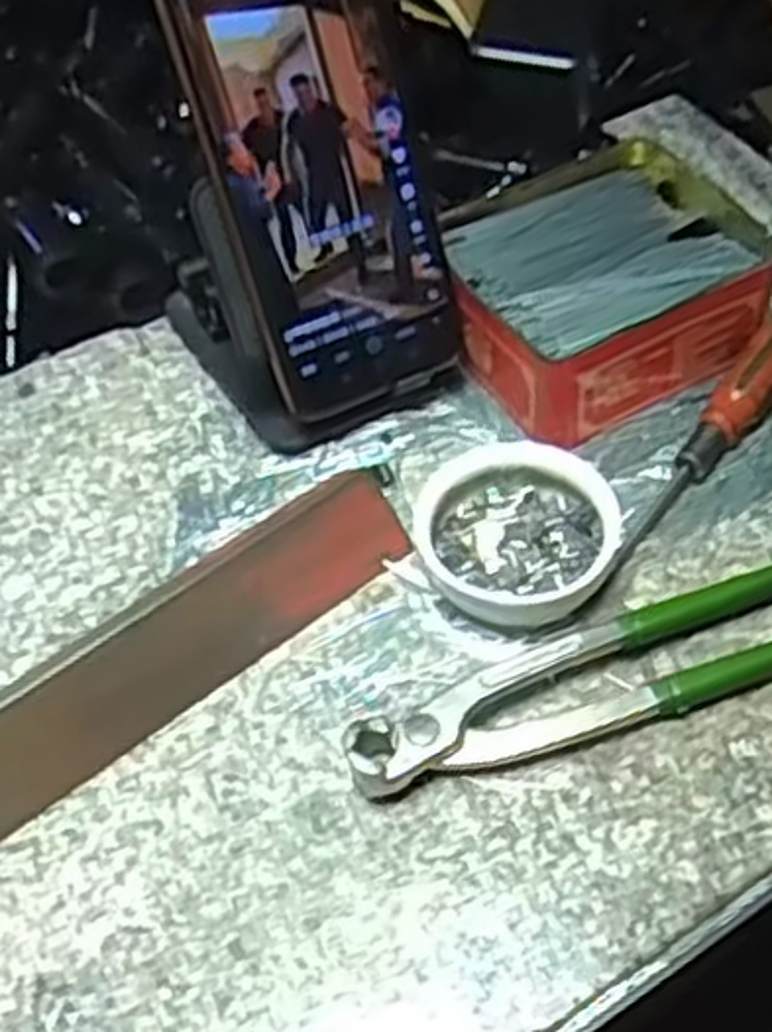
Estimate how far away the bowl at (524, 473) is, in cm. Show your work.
Edges: (410, 535), (623, 535)
Real size ≈ 7.7 cm
Size in pixels = 623 - 410 = 213 px
Focal length ≈ 1220 px
Depth = focal length * real size / size in pixels = 1220 * 7.7 / 213 = 44.1 cm
